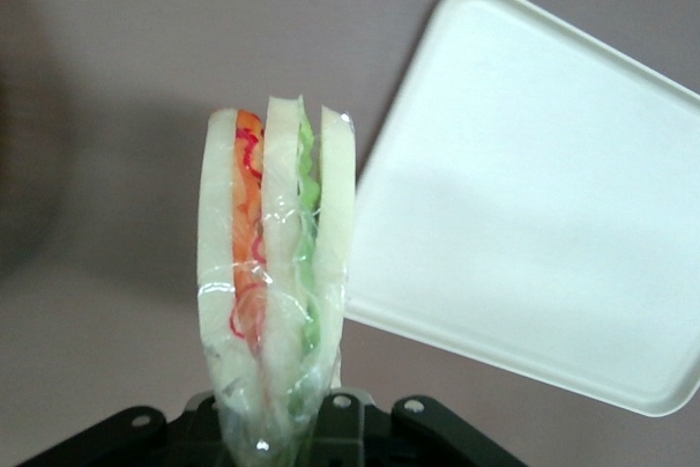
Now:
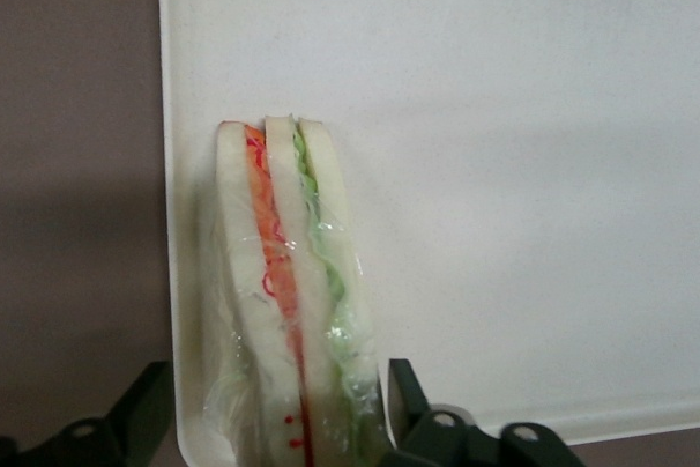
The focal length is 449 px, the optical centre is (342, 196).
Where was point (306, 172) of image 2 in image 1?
moved
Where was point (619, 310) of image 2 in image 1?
[597, 311]
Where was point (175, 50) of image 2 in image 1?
[423, 48]
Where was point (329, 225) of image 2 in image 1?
moved
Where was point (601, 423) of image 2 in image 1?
[554, 375]
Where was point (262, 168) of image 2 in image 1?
moved
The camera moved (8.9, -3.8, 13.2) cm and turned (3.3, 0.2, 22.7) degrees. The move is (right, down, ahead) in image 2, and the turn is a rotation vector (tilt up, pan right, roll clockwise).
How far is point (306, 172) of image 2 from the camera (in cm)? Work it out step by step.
Same point in image 1: it moved, so can't triangulate
Estimated depth ≈ 18.1 cm
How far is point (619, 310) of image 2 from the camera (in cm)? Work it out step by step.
Same point in image 1: (597, 311)
Lens distortion: small
Corrected for the turn = (597, 311) rotated by (-3.3, -0.2, -22.7) degrees = (627, 229)
Parallax in y = 229 − 310 = -81 px
Pixels from centre = 229 − 196 = 33 px
Depth = (focal length × move down − pixels from centre × move ahead) ÷ parallax = (449 × (-3.8) − 33 × 13.2) ÷ (-81) = (-1706.2 − 435.6) ÷ (-81) = -2141.8 ÷ (-81) = 26.4 cm
